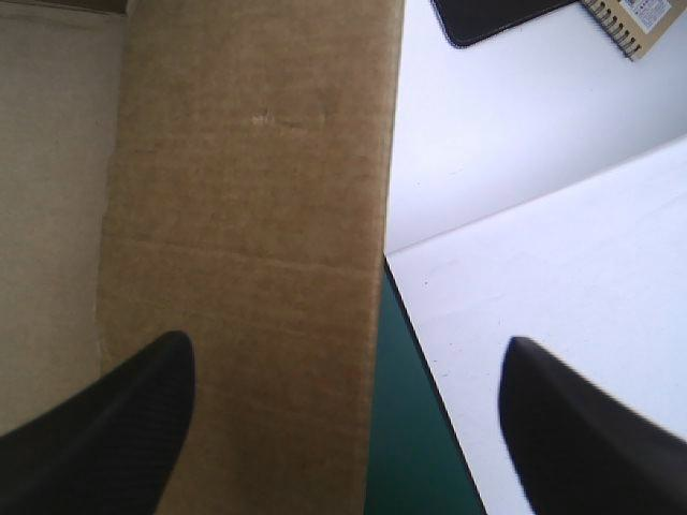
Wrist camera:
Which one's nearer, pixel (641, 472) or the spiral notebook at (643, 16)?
pixel (641, 472)
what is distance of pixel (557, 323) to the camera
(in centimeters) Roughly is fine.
about 34 centimeters
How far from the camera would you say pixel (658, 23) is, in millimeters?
about 401 millimeters
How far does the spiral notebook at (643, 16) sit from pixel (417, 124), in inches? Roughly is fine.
about 7 inches
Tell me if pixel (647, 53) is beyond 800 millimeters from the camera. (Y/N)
N
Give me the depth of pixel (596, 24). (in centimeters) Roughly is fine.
about 41 centimeters
